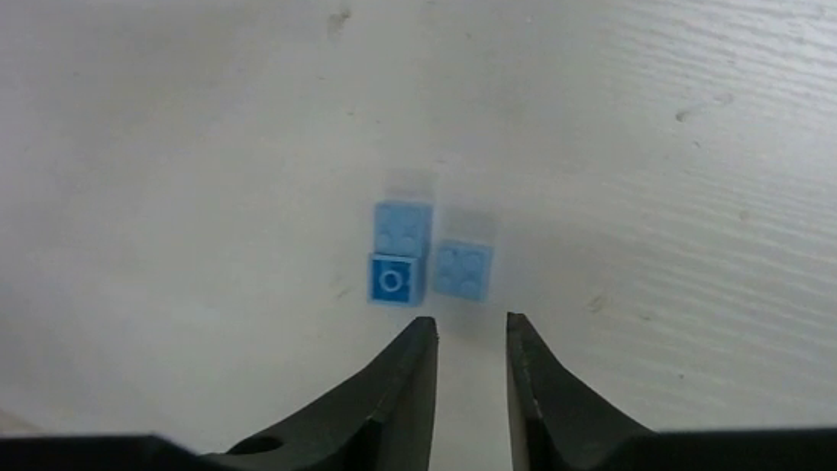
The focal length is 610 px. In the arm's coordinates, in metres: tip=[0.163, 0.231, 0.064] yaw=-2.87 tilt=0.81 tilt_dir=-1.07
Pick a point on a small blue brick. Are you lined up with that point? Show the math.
Small blue brick: at (463, 262)
Spot straight below the gripper: (508, 299)
Offset right in the image ≈ -0.011 m
Offset up in the image ≈ 0.012 m
Image right, in the arm's axes = (cos(yaw), sin(yaw)) = (cos(-2.87), sin(-2.87)) = (-0.963, -0.268)
Image up, in the arm's axes = (-sin(yaw), cos(yaw)) = (0.268, -0.963)
Move = offset right × image right + offset up × image up = -0.011 × (-0.963, -0.268) + 0.012 × (0.268, -0.963) = (0.014, -0.009) m
Target = tip + move = (0.163, 0.231) + (0.014, -0.009) = (0.177, 0.222) m
Distance to move = √(0.014² + (-0.009)²) = 0.017 m
Lined up (within 0.02 m)? 0.017 < 0.02, so yes
